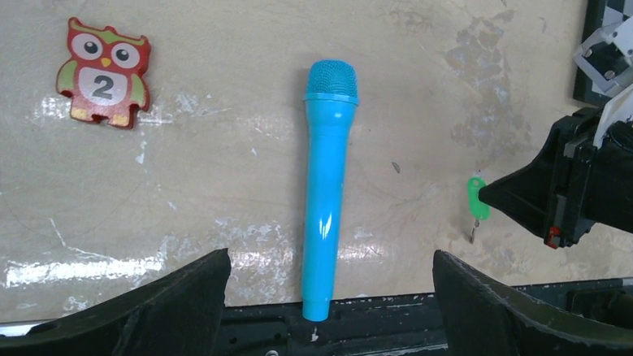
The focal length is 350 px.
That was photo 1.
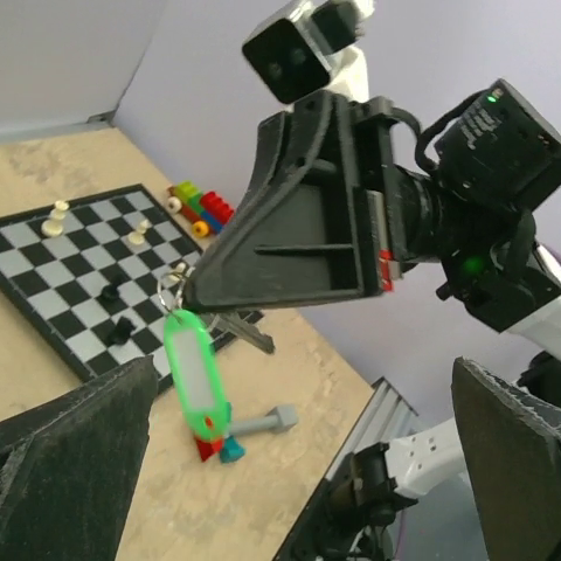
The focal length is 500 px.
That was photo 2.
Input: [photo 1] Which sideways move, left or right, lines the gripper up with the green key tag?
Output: right
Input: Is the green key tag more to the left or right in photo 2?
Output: left
